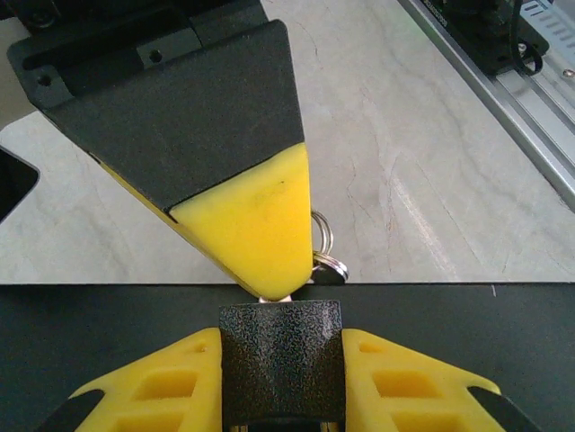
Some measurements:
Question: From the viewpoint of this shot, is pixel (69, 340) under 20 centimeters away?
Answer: Yes.

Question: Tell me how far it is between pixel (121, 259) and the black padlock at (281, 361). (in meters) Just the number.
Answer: 0.258

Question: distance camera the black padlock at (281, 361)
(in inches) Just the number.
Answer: 3.3

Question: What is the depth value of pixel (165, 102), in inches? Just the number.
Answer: 3.1

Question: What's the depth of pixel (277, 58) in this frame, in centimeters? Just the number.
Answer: 8.4

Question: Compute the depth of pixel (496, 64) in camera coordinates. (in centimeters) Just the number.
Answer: 34.5

